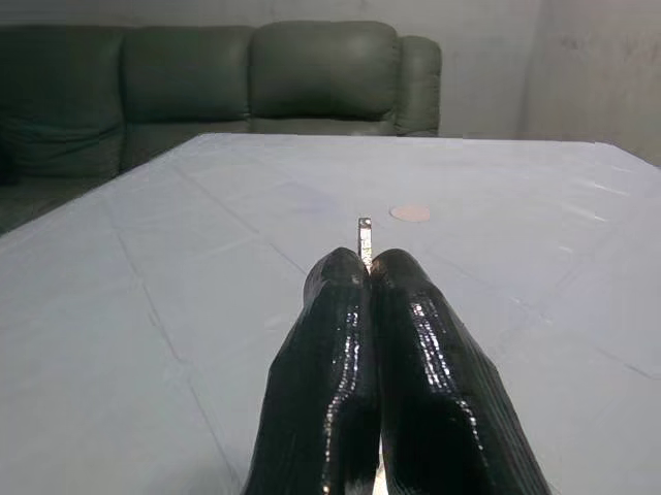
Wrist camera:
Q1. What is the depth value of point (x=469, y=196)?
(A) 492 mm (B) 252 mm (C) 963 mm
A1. A

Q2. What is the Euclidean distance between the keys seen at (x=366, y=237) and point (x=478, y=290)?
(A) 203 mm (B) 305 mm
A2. A

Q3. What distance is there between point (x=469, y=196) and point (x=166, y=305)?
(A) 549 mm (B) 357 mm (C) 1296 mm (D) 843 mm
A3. B

